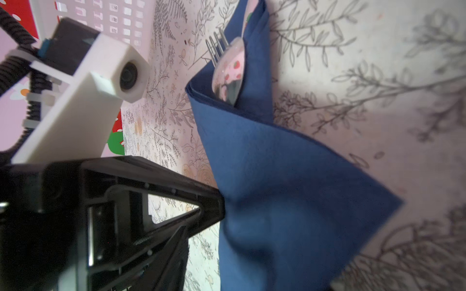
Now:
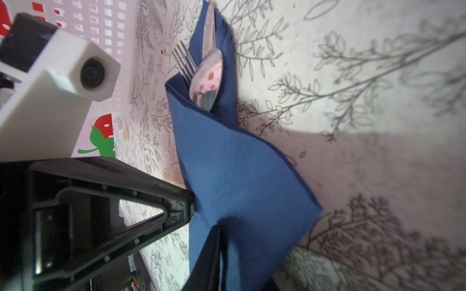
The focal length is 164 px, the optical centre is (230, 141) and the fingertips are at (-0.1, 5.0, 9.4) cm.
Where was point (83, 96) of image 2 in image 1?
[118, 97]
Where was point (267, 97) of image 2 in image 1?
[330, 89]
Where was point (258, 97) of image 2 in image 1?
[317, 90]
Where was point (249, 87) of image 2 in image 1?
[304, 79]
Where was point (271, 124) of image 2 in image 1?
[334, 120]
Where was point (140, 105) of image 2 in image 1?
[155, 99]
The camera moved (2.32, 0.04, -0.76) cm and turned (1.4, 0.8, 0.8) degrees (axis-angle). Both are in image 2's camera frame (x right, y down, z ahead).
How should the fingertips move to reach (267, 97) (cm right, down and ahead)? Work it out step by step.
Match in image 1: (330, 89)
Lens distortion: small
Without the rotation = (330, 89) rotated by (-1.4, -0.8, -0.8) degrees = (325, 92)
Shift in x = 325 - 267 = 58 px
Pixels from centre = 325 - 230 = 95 px
Depth = (focal length * move right - pixels from centre * move ahead) / shift = (164 * 2.32 - 95 * (-0.76)) / 58 = (380.48 - (-72.2)) / 58 = 452.68 / 58 = 7.8 cm
Right of the camera = (x - centre x) * depth / focal length = (267 - 230) * 7.8 / 164 = 1.8 cm
Down from the camera = (y - centre y) * depth / focal length = (97 - 141) * 7.8 / 164 = -2.1 cm
Offset = (right, down, depth) - fingertips = (1.8, -2.1, 7.8) - (-0.1, 5.0, 9.4) = (1.9, -7.1, -1.6) cm
Between the fingers? no
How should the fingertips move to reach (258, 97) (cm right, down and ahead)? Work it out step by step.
Match in image 1: (317, 90)
Lens distortion: small
Without the rotation = (317, 90) rotated by (-1.4, -0.8, -0.8) degrees = (313, 94)
Shift in x = 313 - 258 = 55 px
Pixels from centre = 313 - 230 = 83 px
Depth = (focal length * move right - pixels from centre * move ahead) / shift = (164 * 2.32 - 83 * (-0.76)) / 55 = (380.48 - (-63.08)) / 55 = 443.56 / 55 = 8.1 cm
Right of the camera ≈ 1.4 cm
Down from the camera ≈ -2.0 cm
Offset = (right, down, depth) - fingertips = (1.4, -2.0, 8.1) - (-0.1, 5.0, 9.4) = (1.5, -7.0, -1.3) cm
Between the fingers? no
